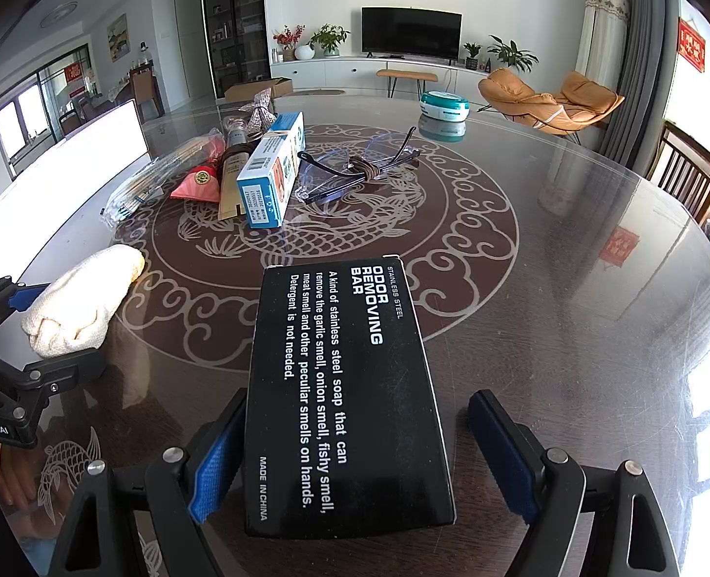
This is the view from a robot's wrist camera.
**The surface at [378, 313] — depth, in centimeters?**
11.0

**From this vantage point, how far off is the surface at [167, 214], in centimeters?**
22.8

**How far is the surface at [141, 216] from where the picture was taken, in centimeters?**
23.2

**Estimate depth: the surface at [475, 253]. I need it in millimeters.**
180

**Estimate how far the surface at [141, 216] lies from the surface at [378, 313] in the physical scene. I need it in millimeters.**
259

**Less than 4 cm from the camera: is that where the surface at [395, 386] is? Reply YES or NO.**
NO

